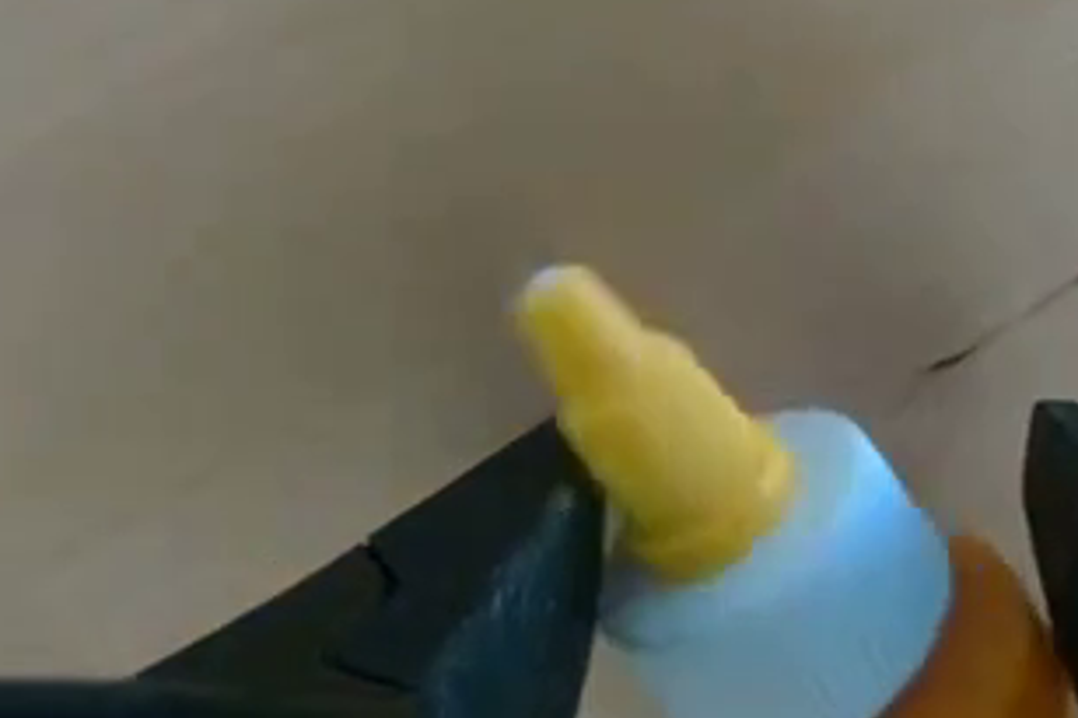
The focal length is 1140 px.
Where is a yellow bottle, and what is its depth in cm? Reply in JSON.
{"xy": [827, 632], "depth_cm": 9.3}
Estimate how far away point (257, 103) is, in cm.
10.0
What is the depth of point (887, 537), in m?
0.097
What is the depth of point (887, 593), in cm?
9.5
